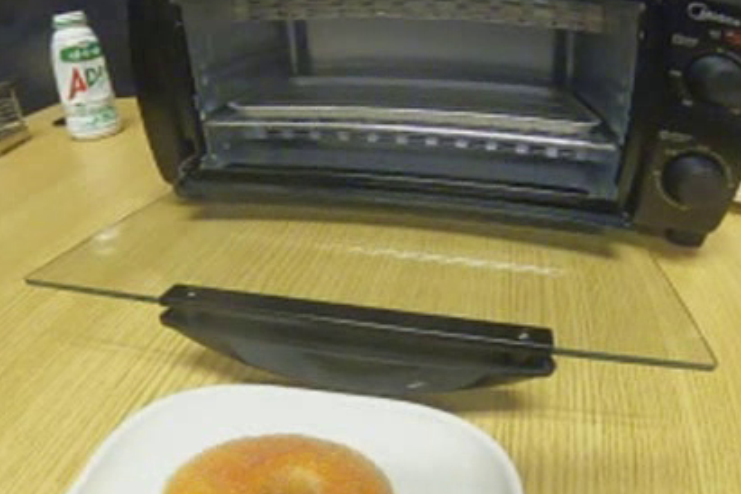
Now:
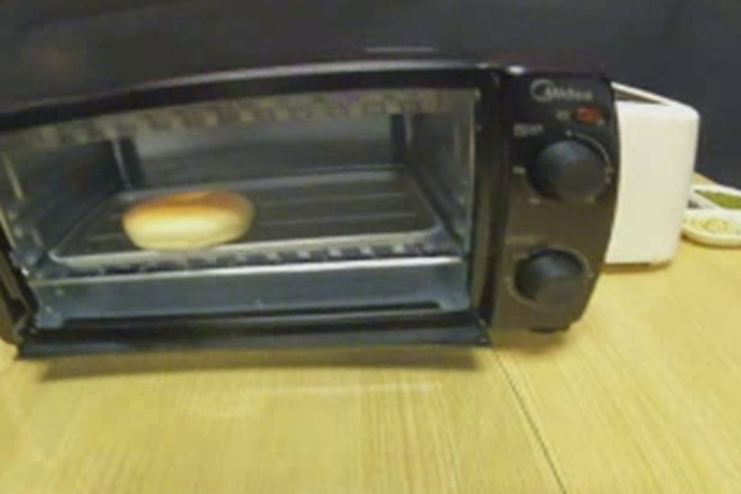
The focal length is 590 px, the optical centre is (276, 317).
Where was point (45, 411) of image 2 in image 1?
[194, 239]
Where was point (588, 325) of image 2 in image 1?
[720, 245]
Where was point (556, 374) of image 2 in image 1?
[688, 277]
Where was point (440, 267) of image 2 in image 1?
[594, 155]
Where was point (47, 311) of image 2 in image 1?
[213, 155]
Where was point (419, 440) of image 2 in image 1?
[555, 299]
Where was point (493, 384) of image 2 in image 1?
[628, 271]
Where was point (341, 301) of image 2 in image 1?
[497, 177]
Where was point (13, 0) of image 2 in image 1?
out of view
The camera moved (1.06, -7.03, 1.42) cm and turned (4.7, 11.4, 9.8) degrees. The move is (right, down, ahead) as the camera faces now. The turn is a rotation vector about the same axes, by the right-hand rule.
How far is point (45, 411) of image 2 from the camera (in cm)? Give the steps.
In image 1: (194, 239)
Lens distortion: too large to triangulate
Depth by eye: about 32.0 cm
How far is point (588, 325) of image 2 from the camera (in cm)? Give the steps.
In image 1: (720, 245)
Lens distortion: too large to triangulate
Depth by eye: about 32.6 cm
